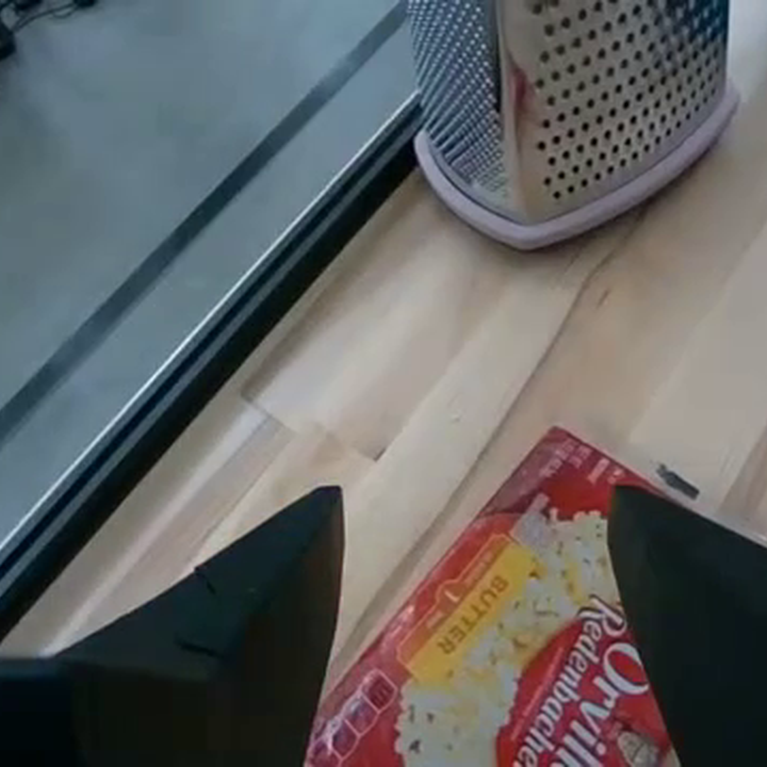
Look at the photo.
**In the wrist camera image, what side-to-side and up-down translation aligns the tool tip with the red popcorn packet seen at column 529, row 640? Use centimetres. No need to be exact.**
right: 3 cm / down: 11 cm

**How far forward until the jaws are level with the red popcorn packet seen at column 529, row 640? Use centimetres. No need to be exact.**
10 cm

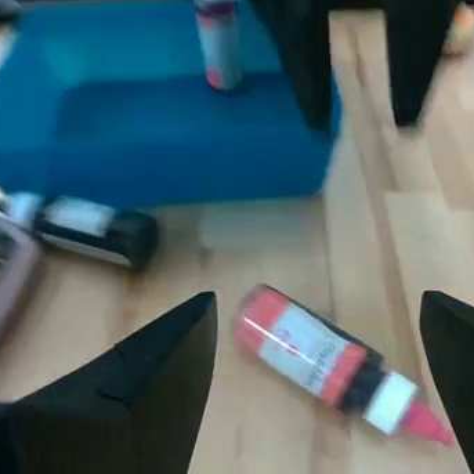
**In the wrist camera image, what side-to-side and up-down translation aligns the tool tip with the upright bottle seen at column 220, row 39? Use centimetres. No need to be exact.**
left: 6 cm / up: 8 cm

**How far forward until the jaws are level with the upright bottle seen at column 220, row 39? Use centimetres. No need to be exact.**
31 cm

